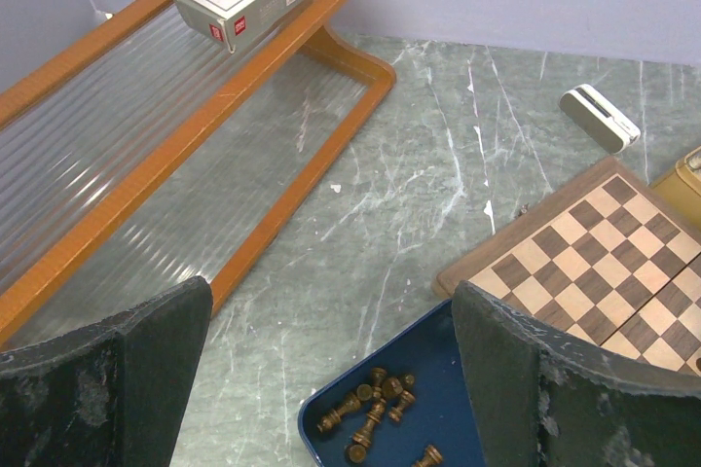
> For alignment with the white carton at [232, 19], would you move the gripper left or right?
Left.
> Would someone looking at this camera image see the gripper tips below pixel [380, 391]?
No.
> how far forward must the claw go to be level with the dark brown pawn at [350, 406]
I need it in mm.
34 mm.
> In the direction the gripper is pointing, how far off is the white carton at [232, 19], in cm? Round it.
26 cm.
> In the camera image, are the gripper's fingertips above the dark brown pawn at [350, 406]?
Yes.
